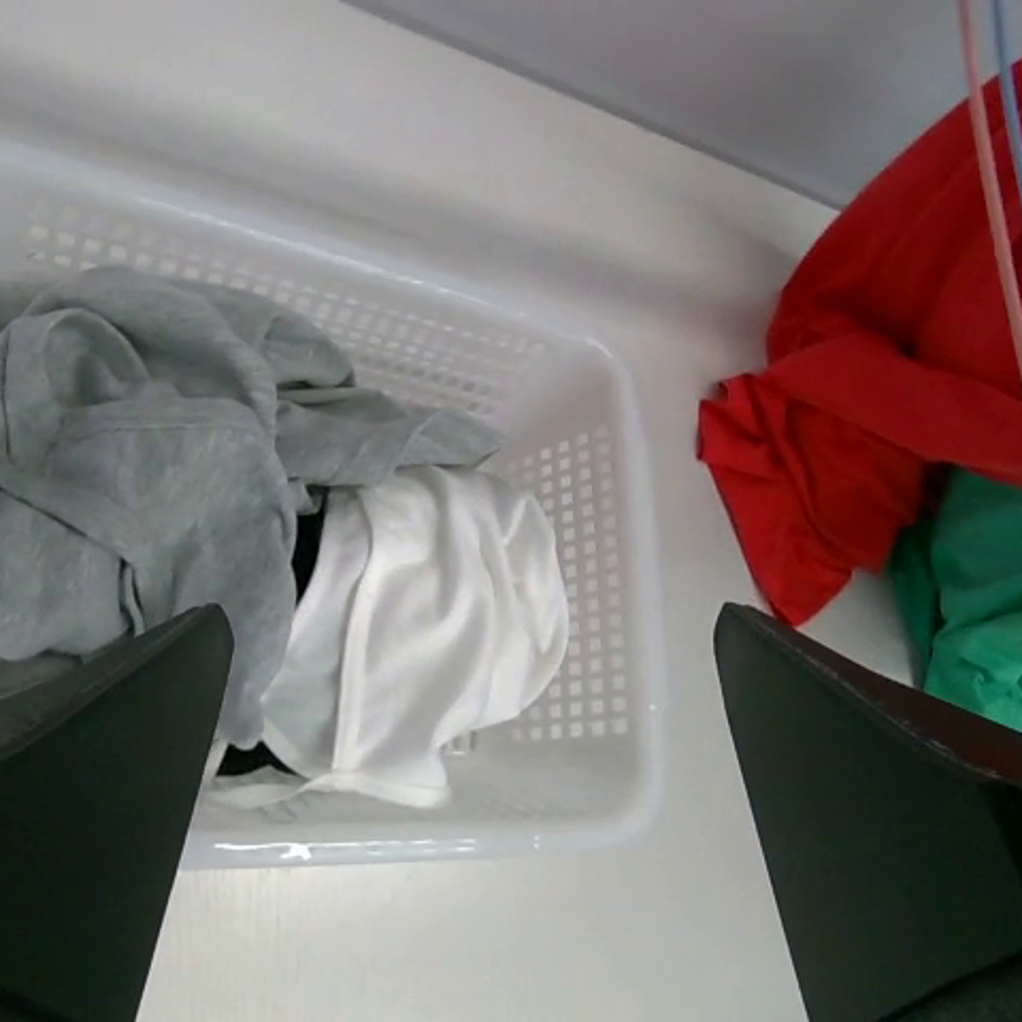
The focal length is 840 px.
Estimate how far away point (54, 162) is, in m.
0.33
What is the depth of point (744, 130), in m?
0.75
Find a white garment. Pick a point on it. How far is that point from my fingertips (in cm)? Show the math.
Where the fingertips would meet: at (470, 620), depth ≈ 14.9 cm
White garment: at (429, 633), depth ≈ 34.2 cm
Forward = object depth - fingertip depth = 34.2 - 14.9 = 19.3 cm
Right of the fingertips ≈ -1.9 cm
Down from the fingertips ≈ 2.7 cm
Total distance = √(forward² + right² + down²) = √(19.3² + (-1.9)² + 2.7²) = 19.6 cm
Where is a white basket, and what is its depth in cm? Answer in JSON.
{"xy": [567, 776], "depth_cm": 40.9}
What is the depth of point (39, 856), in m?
0.09
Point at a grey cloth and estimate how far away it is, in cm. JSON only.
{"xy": [130, 431], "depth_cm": 29.5}
